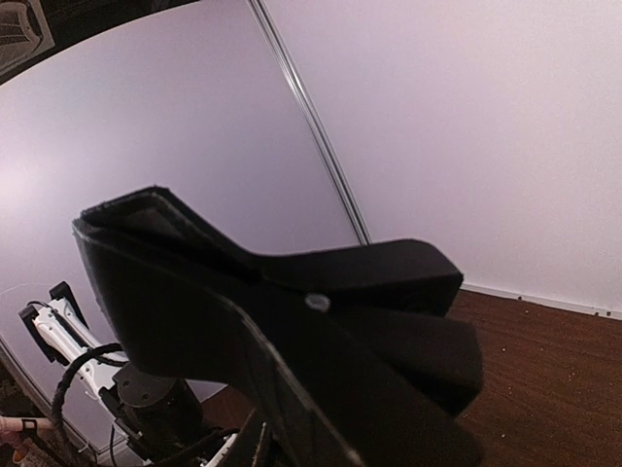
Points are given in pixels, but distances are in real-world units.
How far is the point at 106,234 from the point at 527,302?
2.355 feet

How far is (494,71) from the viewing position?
0.452m

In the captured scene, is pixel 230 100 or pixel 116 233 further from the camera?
pixel 230 100

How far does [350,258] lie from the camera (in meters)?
0.077

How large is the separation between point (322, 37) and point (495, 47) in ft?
1.461

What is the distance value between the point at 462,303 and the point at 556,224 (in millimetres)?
282

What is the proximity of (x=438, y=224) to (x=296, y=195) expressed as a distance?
38.6 cm

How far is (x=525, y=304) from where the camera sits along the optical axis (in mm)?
571

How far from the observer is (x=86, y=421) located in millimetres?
608

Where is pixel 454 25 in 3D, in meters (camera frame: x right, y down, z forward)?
(0.240, -0.356, 0.461)

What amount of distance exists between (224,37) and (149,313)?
0.905 m

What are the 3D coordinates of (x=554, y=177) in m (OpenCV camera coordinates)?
(0.405, -0.091, 0.453)

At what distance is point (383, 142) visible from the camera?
757 mm

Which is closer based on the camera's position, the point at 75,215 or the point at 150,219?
the point at 150,219

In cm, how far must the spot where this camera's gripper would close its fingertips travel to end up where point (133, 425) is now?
28.0

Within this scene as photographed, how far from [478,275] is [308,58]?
0.702 m

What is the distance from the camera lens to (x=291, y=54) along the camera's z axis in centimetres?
85.2

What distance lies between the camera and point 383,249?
81 millimetres

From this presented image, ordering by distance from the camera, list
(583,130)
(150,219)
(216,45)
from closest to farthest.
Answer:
1. (150,219)
2. (583,130)
3. (216,45)

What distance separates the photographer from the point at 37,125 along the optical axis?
54.0 centimetres

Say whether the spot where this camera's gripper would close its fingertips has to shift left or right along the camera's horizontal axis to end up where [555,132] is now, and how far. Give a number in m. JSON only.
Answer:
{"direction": "right", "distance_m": 0.382}

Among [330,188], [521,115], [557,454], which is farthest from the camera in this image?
[330,188]

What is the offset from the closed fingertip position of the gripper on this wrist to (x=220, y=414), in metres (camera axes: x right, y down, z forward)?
(-0.222, 0.368, 0.566)

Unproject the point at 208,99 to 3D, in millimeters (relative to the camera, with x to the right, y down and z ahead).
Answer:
(-271, -331, 758)

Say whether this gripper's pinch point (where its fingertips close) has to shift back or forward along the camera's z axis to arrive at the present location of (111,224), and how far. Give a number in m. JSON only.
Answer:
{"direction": "back", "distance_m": 0.027}

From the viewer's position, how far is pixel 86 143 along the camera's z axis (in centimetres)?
61.1

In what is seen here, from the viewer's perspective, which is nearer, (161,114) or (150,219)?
(150,219)
